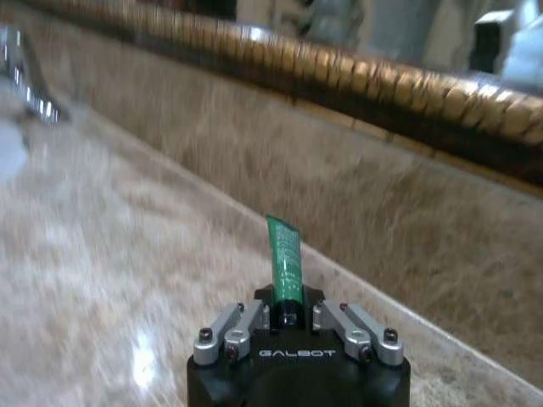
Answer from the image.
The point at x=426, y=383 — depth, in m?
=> 0.24
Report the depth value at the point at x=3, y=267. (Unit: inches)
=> 11
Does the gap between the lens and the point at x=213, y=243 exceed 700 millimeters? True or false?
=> false
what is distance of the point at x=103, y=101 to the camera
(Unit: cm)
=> 55
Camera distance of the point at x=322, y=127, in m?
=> 0.30
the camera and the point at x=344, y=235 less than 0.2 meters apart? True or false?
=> false
